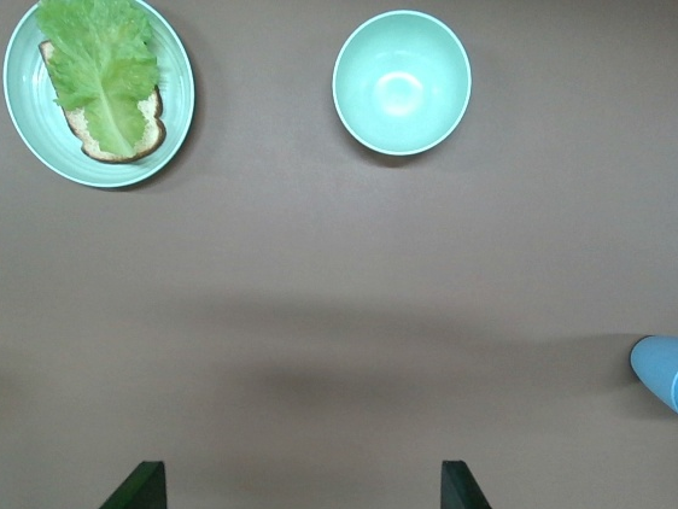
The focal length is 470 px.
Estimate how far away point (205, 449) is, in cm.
58.1
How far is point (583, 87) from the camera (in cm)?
50.2
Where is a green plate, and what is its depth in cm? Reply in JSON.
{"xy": [29, 91], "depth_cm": 49.6}
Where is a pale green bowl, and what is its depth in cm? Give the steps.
Position in the image: (401, 72)
Edge pixels: (336, 60), (467, 104)
Apparent span = √((467 − 336)² + (104 − 60)²) = 138 px
True span ≈ 13.5 cm
Depth = focal length × true span / apparent span = 470 × 13.5 / 138 = 46.0 cm
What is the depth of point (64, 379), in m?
0.567
